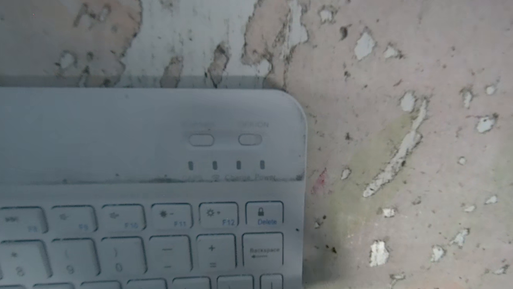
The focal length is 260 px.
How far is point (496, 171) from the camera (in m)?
0.109
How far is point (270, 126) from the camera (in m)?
0.095
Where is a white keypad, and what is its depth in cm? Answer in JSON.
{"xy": [121, 217], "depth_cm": 9.6}
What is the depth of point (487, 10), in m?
0.092
